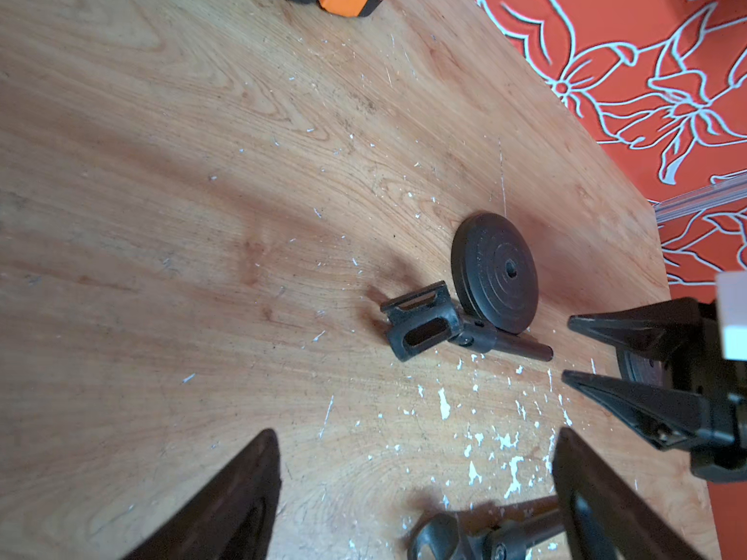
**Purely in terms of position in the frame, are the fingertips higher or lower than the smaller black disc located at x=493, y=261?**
lower

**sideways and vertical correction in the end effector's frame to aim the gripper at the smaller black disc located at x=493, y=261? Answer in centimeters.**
right: 7.1 cm, down: 5.0 cm

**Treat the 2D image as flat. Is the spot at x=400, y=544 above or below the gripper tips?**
below

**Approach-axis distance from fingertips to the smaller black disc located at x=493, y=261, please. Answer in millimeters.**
206 mm

